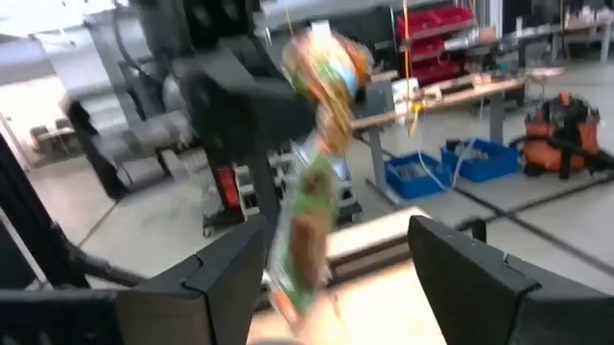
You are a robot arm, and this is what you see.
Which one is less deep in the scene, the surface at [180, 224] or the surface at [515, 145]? The surface at [515, 145]
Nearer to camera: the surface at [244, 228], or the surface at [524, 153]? The surface at [244, 228]
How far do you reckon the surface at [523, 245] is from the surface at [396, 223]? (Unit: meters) 1.44 m
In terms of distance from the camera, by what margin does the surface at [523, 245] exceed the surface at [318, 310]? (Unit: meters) 1.18 m
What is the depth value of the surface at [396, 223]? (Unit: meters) 0.79 m
